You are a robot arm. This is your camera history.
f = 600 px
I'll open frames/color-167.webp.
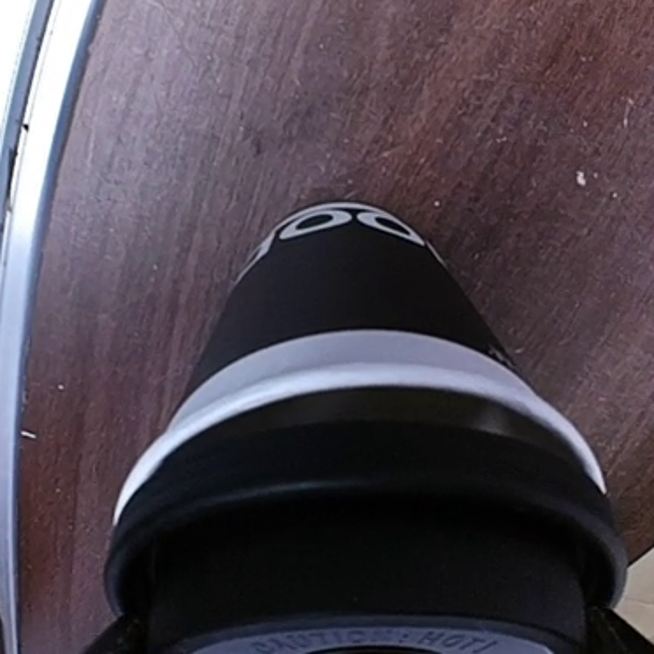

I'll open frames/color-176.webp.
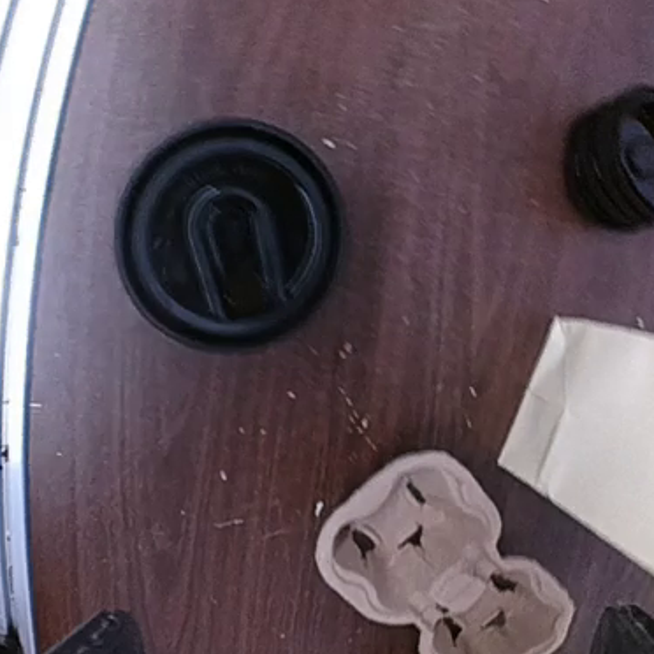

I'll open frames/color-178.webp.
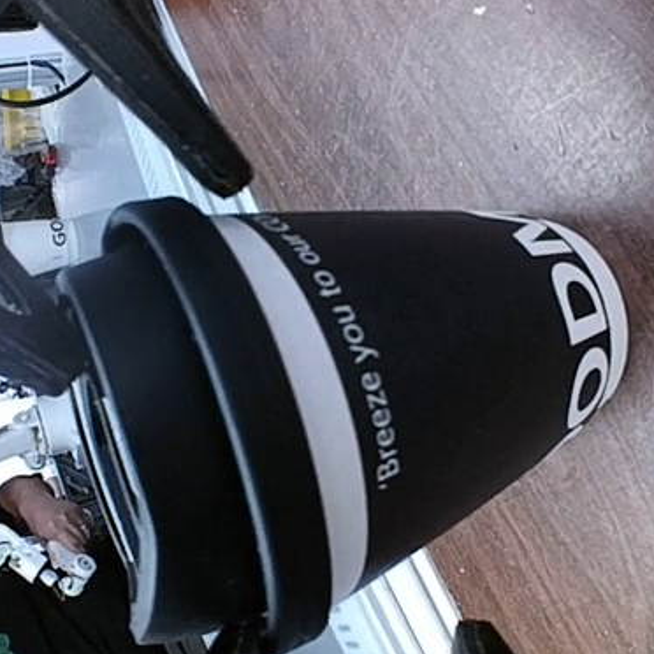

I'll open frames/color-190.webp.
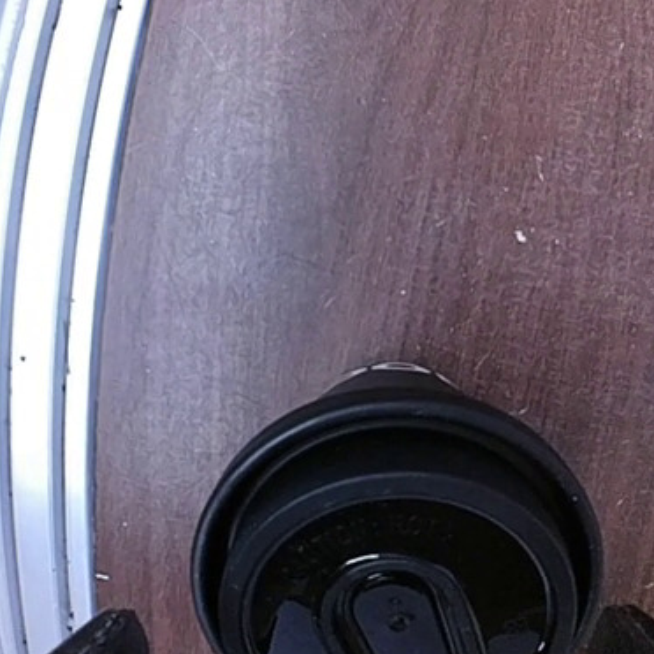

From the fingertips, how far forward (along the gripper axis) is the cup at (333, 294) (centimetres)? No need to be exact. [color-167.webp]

4 centimeters

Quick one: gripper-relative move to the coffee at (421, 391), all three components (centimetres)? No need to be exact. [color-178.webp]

1 centimeter right / 4 centimeters up / 2 centimeters forward

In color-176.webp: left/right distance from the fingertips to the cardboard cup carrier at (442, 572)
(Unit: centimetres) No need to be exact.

5 centimeters right

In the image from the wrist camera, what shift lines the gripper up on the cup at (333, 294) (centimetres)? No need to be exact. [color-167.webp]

1 centimeter left / 5 centimeters up

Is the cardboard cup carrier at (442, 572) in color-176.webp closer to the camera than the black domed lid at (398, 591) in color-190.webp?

no

